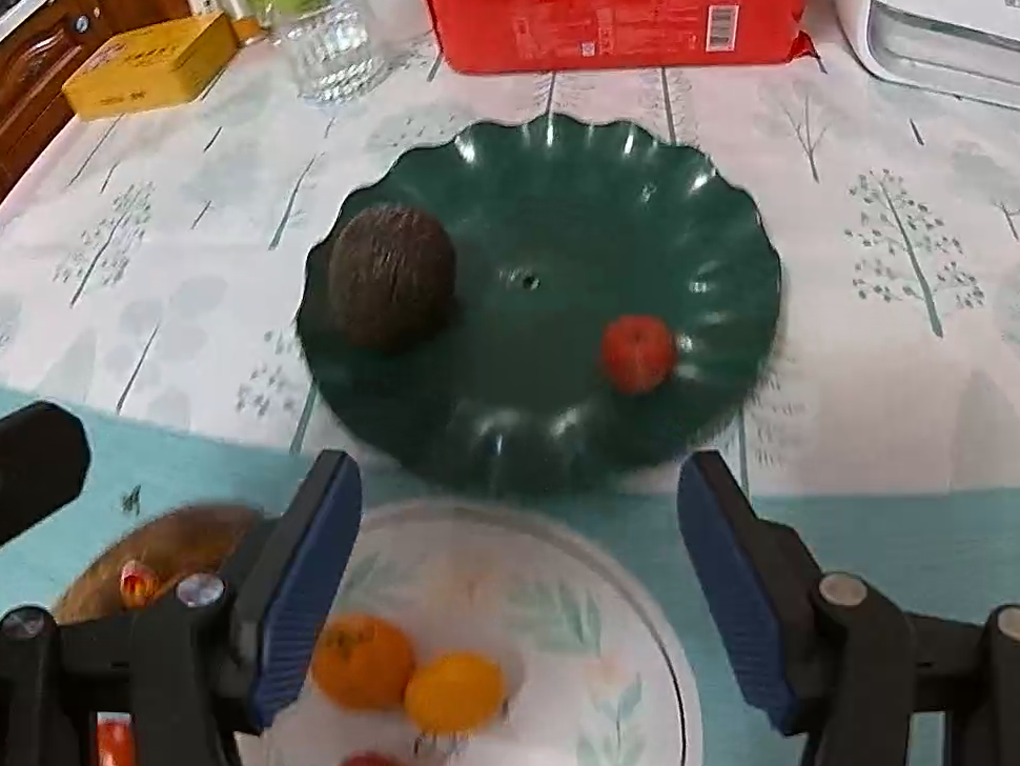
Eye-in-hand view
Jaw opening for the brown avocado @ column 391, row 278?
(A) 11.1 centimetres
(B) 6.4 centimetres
B
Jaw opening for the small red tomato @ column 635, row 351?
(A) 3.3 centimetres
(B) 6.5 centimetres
A
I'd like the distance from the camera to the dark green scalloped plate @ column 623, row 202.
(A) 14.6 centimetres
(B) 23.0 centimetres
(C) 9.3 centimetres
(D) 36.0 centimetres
D
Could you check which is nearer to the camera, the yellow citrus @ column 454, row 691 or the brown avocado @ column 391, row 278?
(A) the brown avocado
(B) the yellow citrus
B
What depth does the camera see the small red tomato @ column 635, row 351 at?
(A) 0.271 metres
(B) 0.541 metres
A
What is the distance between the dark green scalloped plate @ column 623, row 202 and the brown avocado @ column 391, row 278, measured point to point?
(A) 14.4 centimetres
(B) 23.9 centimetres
A
